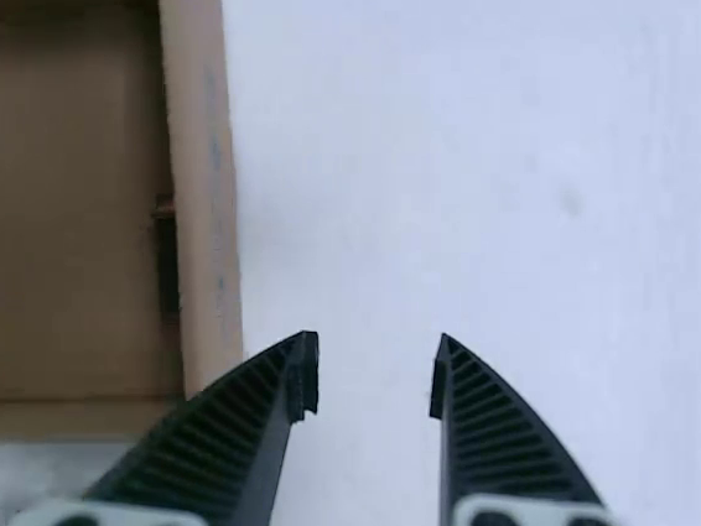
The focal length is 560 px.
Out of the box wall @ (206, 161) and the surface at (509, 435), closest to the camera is the surface at (509, 435).
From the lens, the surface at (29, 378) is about 214mm away.
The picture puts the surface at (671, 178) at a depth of 193mm.
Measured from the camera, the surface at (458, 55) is 196mm away.
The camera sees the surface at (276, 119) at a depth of 204mm.
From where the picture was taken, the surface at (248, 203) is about 207mm away.
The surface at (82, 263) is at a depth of 210mm.
